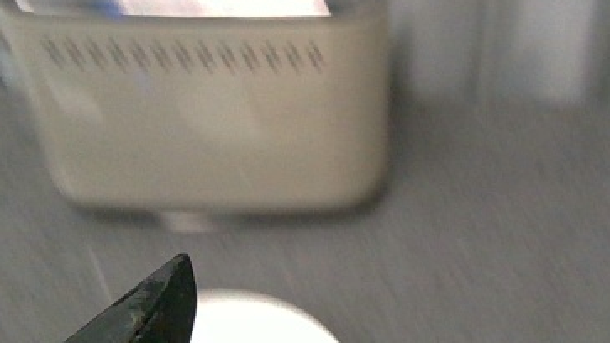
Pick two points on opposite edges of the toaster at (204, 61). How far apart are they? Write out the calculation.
Actual span ≈ 23.4 cm
Endpoints: (14, 61), (387, 61)
Apparent span = 387 - 14 = 373 px
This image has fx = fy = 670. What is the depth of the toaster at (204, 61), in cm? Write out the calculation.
Depth = focal length · actual span / apparent span = 670 · 23.4 / 373 = 42.0 cm
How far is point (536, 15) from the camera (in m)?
0.628
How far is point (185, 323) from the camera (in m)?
0.095
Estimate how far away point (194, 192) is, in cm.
46.8
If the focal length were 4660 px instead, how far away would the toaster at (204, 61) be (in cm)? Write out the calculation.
Depth = focal length · actual span / apparent span = 4660 · 23.4 / 373 = 292.3 cm
